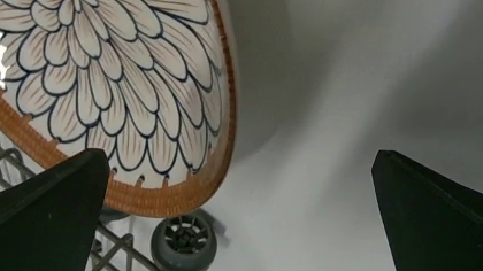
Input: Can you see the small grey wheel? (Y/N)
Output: Y
